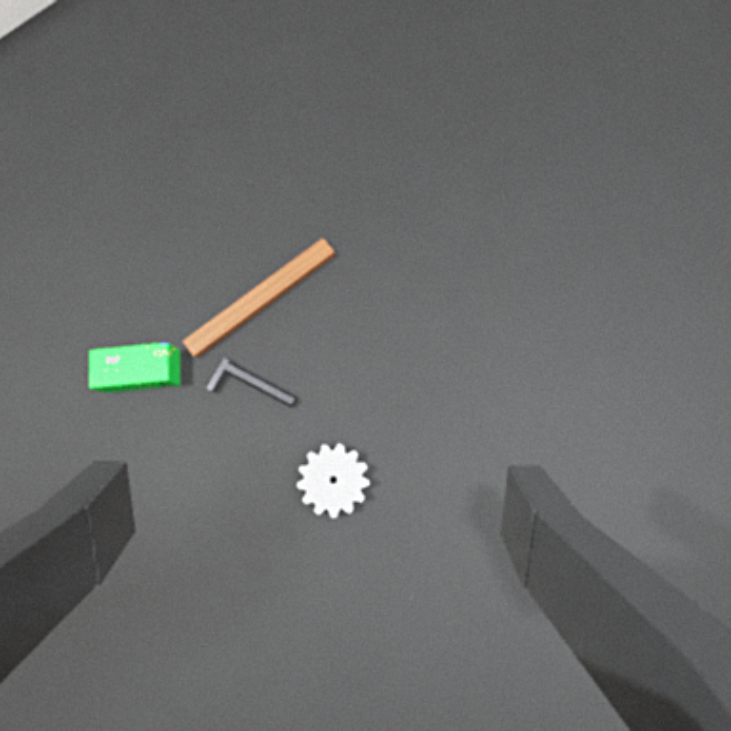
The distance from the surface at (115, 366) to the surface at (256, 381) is 0.101m.
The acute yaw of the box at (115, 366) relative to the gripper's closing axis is 6 deg.
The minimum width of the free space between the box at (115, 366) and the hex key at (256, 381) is 0.020m.
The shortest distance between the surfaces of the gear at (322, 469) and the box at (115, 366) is 0.112m.
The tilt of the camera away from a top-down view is 13 deg.
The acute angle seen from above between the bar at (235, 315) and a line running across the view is 38 deg.
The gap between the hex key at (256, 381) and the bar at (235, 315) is 0.014m.
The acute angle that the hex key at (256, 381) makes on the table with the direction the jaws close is 27 deg.
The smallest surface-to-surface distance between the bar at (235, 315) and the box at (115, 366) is 0.007m.
